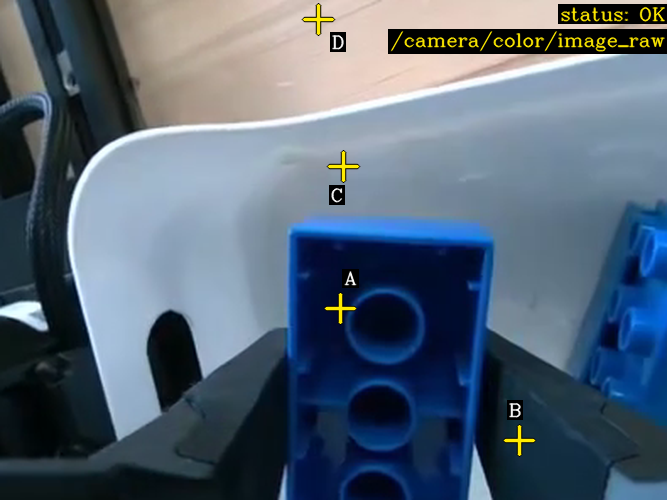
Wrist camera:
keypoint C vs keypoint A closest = keypoint A
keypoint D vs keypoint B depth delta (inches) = 3.5
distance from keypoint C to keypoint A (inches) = 3.6
